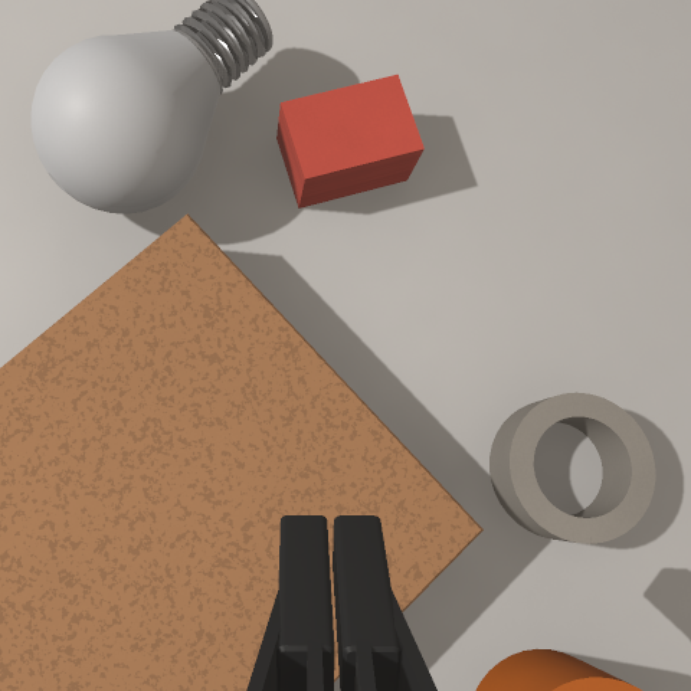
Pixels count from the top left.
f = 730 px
Input: To line the hand up with the bulb, how far left or right, and how far up or down? Answer in meters.
Output: Go 0.051 meters left and 0.053 meters up.
Input: How far must the arm move sideways so the gripper is aligned with the box at (x=120, y=498)? Answer in meters.
Output: My estimate is 0.056 meters left.
Input: Please estimate the fingertips' distance from the block at (x=349, y=140). Answer in meters.
Output: 0.158 meters away.
Input: From the hand camera, give point (x=671, y=88)'s vertical offset from the gripper centerline. Answer in meters.
Output: That's 0.048 meters up, gripper frame.
Input: how far ahead of the gripper tips is the bulb along its axis
Answer in meters.
Output: Roughly 0.125 meters.
Input: left or right for the roll of tape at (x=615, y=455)
Output: I'm going with right.
Input: How far ahead along the tool axis is the box at (x=120, y=498) from the TCP? Answer in meters.
Output: Around 0.071 meters forward.
